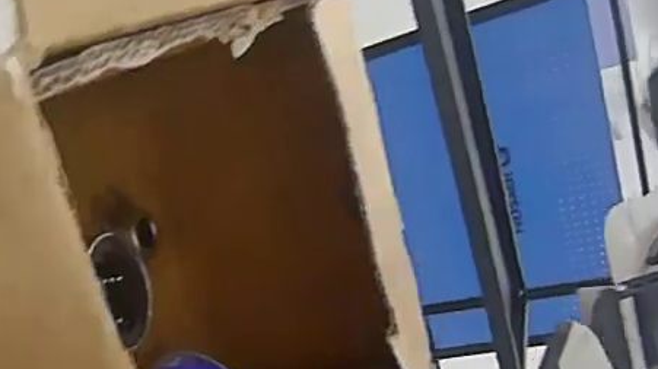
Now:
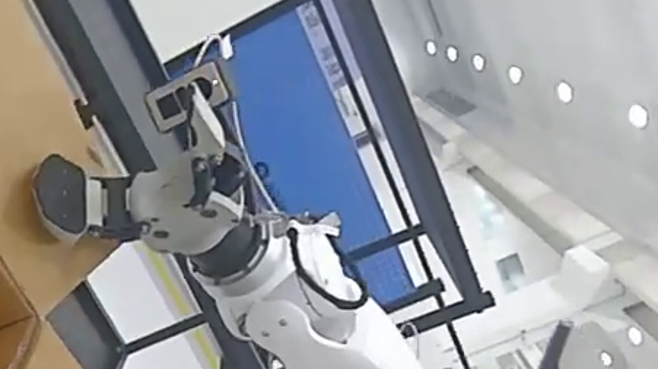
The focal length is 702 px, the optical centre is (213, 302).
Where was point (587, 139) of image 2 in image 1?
out of view
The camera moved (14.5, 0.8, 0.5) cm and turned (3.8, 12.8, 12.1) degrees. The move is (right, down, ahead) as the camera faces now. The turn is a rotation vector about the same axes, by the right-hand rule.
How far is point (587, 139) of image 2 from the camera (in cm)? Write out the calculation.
Match in image 1: out of view, so can't triangulate
Estimated depth ≈ 571.7 cm
